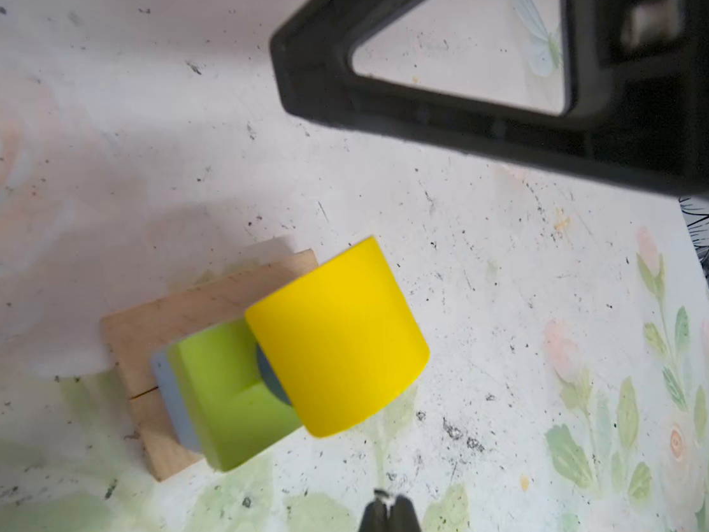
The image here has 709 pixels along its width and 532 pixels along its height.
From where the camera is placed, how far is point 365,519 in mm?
84

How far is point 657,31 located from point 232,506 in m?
0.17

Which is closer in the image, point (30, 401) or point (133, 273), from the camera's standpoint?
point (30, 401)

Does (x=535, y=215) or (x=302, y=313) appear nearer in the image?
(x=302, y=313)

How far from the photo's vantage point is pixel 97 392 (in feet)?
0.46

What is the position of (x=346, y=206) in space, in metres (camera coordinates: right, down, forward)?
(-0.003, -0.027, 0.208)

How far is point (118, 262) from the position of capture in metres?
0.15

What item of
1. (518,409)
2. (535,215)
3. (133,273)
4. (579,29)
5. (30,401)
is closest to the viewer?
(579,29)

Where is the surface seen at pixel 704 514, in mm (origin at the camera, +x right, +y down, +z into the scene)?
(300, 199, 335)

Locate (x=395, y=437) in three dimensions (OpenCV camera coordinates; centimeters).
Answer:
(1.9, 7.3, 19.2)

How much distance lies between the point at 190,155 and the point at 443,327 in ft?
0.46

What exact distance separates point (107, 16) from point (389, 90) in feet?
0.46

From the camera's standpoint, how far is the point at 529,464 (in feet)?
0.77

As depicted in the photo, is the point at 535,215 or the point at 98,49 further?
the point at 535,215

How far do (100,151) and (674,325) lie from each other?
45.9 centimetres

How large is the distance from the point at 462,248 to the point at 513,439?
4.16 inches

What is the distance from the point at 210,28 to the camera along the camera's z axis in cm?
19.2

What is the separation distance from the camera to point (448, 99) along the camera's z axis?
0.08 meters

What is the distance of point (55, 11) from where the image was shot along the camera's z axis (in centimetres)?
16.1

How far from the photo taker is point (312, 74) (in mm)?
90

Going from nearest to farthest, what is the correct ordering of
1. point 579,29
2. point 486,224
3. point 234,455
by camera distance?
point 579,29
point 234,455
point 486,224

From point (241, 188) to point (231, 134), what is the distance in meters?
0.02

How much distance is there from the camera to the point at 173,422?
13.3 cm
